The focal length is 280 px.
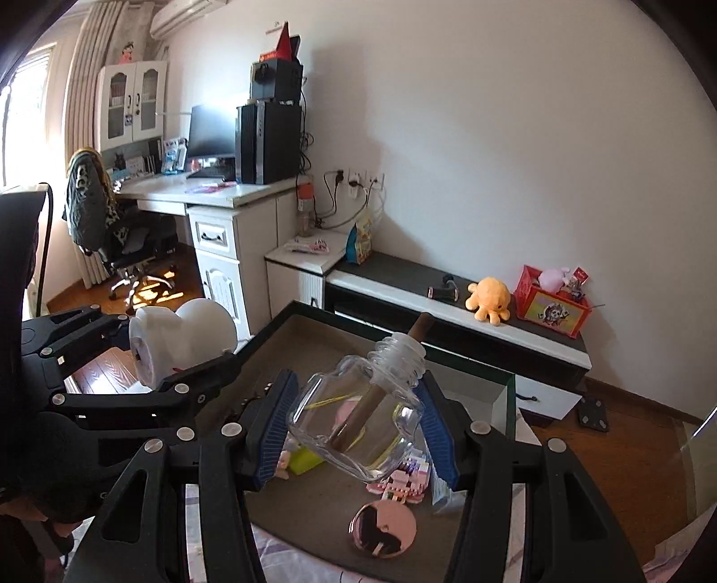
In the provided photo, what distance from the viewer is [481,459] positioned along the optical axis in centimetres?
6.1

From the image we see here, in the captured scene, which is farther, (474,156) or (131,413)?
(474,156)

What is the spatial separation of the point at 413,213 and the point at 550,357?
860 mm

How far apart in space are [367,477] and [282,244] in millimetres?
1260

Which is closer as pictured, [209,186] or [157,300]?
[209,186]

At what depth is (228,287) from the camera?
44.47 inches

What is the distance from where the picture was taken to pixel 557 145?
767mm

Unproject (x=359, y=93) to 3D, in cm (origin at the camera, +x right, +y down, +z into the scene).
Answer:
(2.9, -97.4, 98.0)

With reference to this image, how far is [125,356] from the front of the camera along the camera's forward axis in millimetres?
1096

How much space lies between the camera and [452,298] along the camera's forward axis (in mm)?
1038

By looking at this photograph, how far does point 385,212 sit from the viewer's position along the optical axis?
1.25 metres

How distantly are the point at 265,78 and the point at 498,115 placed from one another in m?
0.98

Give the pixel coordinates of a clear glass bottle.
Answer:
(358, 422)

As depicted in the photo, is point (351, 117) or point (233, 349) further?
point (351, 117)

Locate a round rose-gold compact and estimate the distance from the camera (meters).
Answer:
(383, 529), 0.140 meters

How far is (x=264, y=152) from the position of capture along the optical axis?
3.158 ft

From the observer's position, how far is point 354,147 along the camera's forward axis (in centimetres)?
113.6

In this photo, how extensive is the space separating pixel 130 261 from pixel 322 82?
146.5 centimetres

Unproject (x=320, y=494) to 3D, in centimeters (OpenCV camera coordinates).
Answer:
(-2.8, 16.2, 19.9)
